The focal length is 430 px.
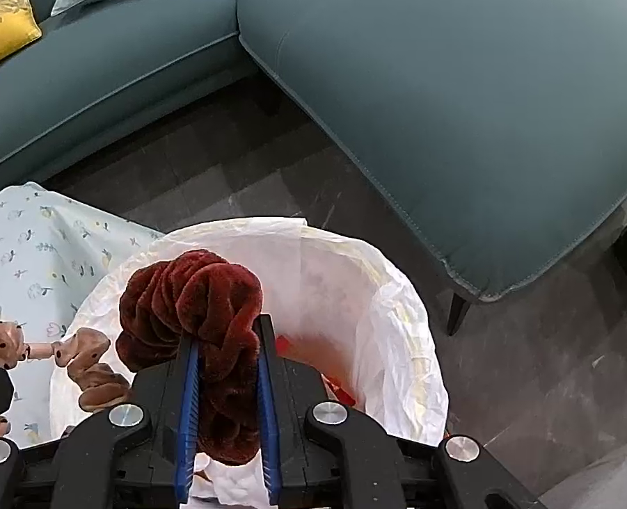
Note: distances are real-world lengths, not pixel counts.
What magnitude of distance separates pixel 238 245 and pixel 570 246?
0.37m

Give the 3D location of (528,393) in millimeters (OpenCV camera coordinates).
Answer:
(376, 237, 647)

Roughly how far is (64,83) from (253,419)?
86.5 centimetres

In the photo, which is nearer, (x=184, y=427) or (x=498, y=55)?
(x=184, y=427)

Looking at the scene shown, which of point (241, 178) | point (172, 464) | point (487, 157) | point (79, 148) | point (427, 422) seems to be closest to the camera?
point (172, 464)

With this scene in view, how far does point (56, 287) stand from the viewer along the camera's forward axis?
13.59 inches

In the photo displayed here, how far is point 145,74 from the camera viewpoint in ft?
2.55

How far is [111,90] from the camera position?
0.76 metres

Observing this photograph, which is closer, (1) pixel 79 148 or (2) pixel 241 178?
(1) pixel 79 148

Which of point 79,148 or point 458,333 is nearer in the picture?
point 458,333

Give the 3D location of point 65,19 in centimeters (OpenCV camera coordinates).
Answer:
(-57.2, -56.7, 79.5)

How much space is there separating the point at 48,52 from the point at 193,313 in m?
0.94

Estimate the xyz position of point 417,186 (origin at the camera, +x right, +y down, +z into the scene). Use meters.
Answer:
(0.120, -0.075, 0.480)

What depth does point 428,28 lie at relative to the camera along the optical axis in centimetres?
53.5

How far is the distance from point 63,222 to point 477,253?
44.9 cm

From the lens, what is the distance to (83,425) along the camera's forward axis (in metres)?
0.07

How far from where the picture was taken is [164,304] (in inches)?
4.33

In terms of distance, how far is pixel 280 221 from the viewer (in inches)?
12.40

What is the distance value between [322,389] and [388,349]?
178 millimetres

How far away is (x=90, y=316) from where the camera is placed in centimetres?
28.0

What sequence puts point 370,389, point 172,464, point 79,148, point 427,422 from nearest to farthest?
point 172,464, point 427,422, point 370,389, point 79,148

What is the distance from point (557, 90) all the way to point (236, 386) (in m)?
0.53

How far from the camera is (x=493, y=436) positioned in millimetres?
620
